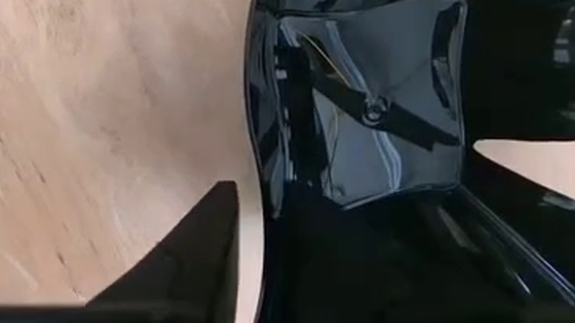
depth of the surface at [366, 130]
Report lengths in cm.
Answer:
Depth: 11.0 cm.
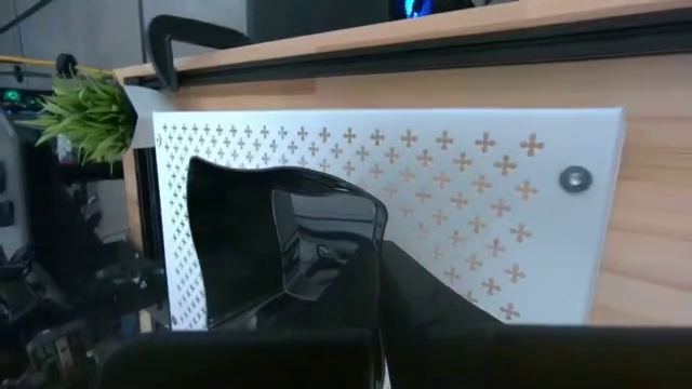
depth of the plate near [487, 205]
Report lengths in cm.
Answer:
Depth: 13.3 cm.
